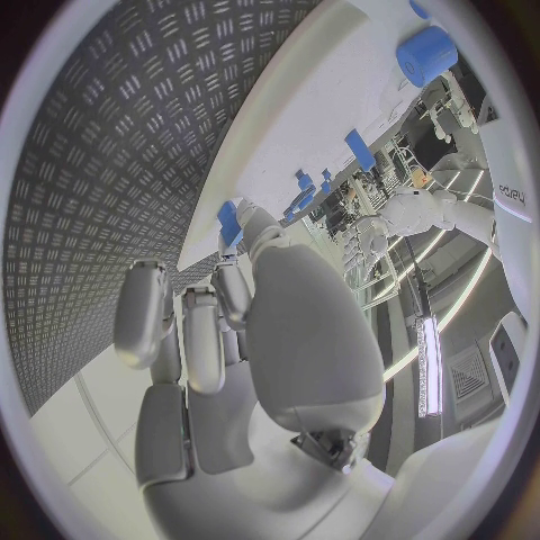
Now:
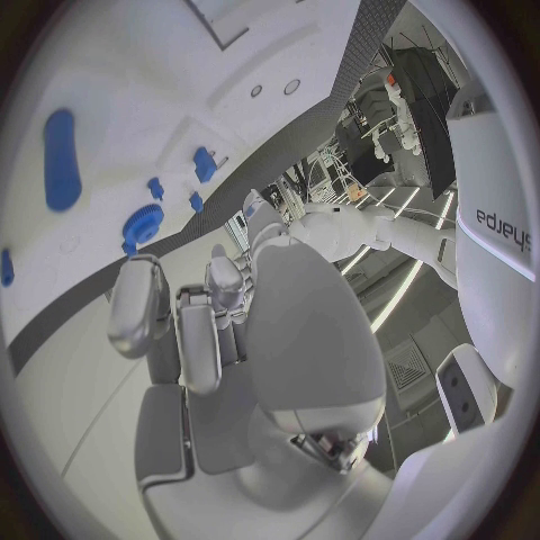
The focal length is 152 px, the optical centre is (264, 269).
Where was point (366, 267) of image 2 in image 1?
[435, 262]
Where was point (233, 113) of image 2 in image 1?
[366, 135]
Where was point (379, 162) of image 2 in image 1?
[441, 143]
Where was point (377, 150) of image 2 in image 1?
[437, 130]
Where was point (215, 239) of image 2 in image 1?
[292, 228]
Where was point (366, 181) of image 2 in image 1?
[430, 165]
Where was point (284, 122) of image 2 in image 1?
[380, 134]
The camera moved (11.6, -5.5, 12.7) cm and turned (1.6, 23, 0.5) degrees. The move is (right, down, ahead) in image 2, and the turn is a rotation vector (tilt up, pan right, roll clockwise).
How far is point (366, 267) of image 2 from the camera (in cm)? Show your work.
Same point in image 1: (435, 262)
Lens distortion: too large to triangulate
Estimated depth ~ 269.3 cm
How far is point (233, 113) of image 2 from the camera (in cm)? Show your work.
Same point in image 1: (366, 135)
Lens distortion: too large to triangulate
Estimated depth ~ 11.9 cm
